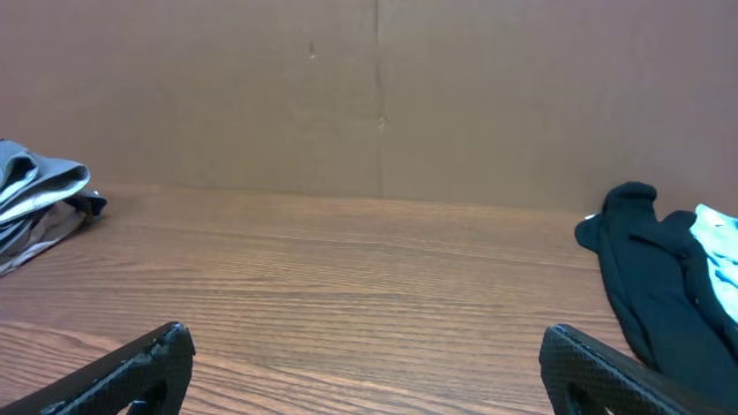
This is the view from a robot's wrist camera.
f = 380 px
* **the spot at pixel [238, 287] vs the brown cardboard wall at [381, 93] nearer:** spot at pixel [238, 287]
